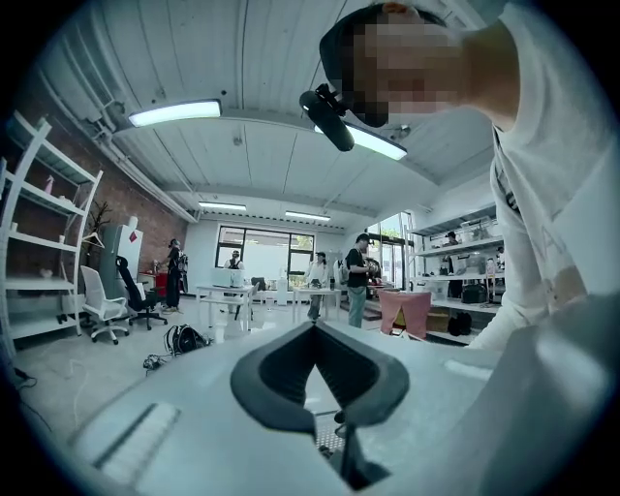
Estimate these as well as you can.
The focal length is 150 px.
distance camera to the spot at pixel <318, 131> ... 131.9 centimetres.
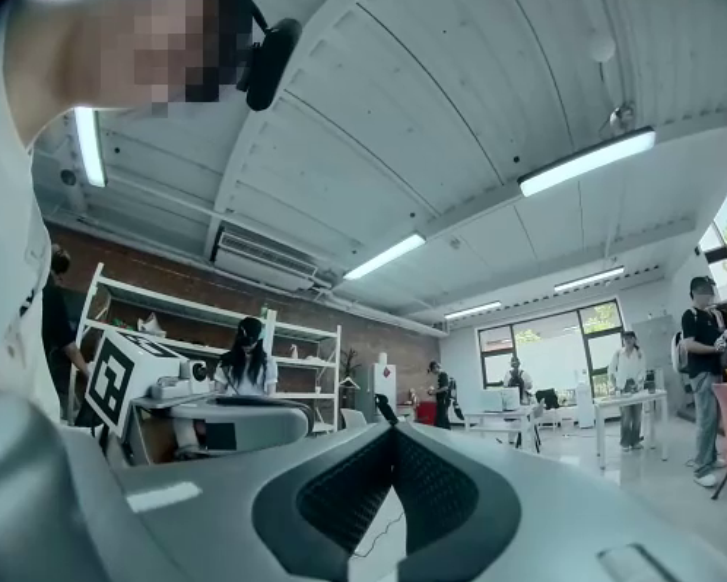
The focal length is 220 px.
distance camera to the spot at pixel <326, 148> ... 169.2 centimetres.
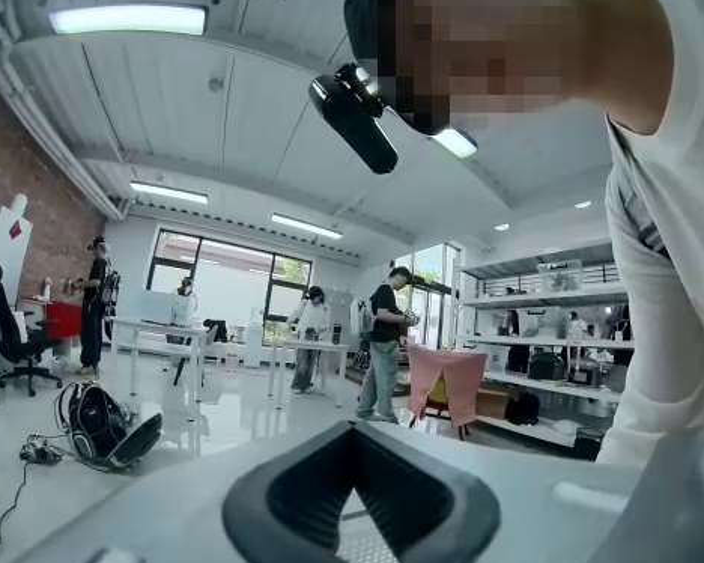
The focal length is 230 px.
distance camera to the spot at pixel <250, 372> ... 359.4 centimetres.
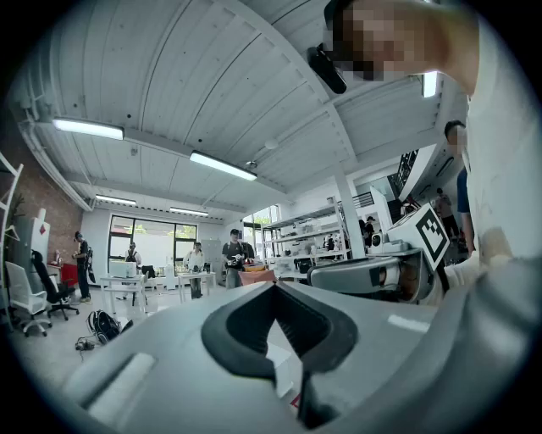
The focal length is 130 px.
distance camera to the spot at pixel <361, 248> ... 212.3 centimetres.
